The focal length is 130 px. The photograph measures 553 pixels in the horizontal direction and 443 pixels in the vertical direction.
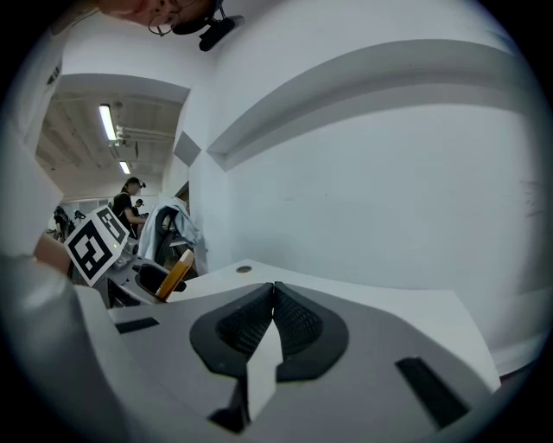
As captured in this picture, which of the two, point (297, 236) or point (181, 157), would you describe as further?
point (181, 157)

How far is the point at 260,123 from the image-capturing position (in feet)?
2.110

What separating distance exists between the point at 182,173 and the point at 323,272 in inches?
78.69

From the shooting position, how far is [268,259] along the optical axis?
28.76 inches

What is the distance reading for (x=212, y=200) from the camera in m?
0.900

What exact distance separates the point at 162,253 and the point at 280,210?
583mm

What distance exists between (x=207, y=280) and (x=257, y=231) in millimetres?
398

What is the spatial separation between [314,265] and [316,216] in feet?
0.706

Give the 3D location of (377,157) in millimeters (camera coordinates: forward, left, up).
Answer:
(364, -345, 209)

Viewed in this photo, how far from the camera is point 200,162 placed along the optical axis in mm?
843

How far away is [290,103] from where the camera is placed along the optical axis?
0.499 metres

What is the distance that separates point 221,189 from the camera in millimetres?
952

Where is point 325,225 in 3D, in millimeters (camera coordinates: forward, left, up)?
(508, -193, -32)

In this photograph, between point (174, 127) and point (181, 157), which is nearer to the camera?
point (181, 157)

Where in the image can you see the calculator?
(174, 275)

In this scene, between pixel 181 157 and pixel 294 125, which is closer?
pixel 294 125

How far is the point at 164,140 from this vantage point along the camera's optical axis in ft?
7.376

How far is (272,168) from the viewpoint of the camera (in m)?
0.665
